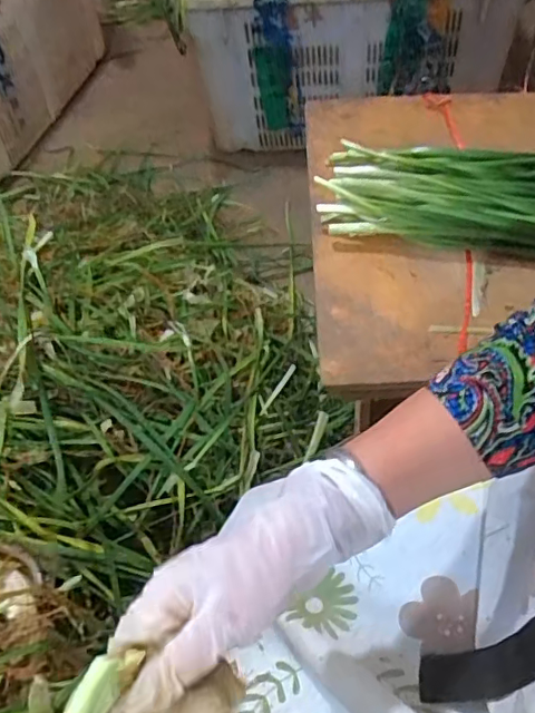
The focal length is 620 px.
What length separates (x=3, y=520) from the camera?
80.7 cm

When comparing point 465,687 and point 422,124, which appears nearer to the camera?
point 465,687

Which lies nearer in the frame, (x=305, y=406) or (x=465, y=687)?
(x=465, y=687)

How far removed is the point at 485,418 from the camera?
33.8 cm

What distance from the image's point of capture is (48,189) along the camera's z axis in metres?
1.313

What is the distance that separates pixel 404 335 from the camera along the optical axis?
55.6 centimetres

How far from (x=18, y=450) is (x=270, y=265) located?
0.564 metres

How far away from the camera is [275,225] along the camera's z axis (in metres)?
1.231

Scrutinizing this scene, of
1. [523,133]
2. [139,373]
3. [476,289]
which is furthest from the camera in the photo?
[139,373]

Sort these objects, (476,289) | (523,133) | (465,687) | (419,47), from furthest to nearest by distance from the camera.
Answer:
(419,47), (523,133), (476,289), (465,687)

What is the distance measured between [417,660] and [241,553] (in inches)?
8.49

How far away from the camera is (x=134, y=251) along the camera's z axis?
3.259ft

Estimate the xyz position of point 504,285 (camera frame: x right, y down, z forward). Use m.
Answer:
(0.228, -0.068, 0.584)

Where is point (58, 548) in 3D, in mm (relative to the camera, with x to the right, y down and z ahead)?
(-258, 239, 789)

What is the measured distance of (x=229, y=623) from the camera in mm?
292

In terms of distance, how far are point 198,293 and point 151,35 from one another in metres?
0.843

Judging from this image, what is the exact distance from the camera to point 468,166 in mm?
580

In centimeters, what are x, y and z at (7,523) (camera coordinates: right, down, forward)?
(-32.6, 21.0, 80.6)

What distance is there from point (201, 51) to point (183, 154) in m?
0.298

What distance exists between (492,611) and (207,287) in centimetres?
71.4

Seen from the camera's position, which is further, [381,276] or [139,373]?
[139,373]

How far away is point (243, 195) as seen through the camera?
4.179 ft

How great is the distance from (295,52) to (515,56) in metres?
0.433
